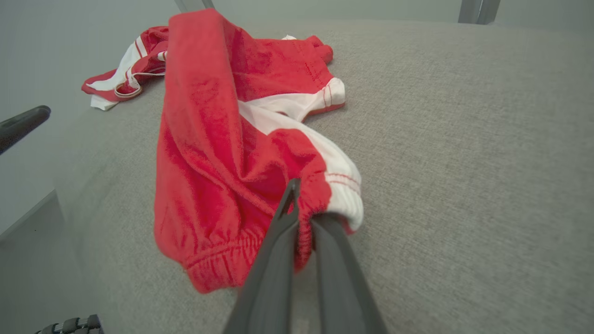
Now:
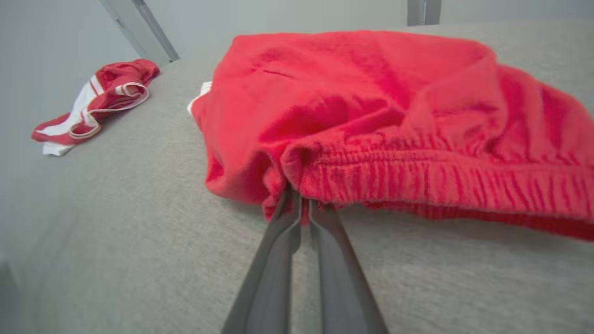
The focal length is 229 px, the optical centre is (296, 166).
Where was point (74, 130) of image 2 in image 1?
[119, 88]
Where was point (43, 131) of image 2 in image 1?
[92, 84]
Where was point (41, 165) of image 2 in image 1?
[88, 117]
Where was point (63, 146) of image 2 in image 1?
[108, 102]
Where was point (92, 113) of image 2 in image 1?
[135, 75]
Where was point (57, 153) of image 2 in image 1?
[103, 108]
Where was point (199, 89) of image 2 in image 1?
hidden
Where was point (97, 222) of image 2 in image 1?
[134, 178]
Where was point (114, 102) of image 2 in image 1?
[156, 66]
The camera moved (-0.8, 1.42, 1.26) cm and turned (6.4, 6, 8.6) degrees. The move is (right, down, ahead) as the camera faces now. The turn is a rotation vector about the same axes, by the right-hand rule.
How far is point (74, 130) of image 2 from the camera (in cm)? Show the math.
Match in image 1: (119, 88)
Lens distortion: too large to triangulate
Depth by eye ≈ 32.2 cm
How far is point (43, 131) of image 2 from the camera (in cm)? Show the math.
Match in image 1: (92, 84)
Lens distortion: too large to triangulate
Depth by eye ≈ 35.9 cm
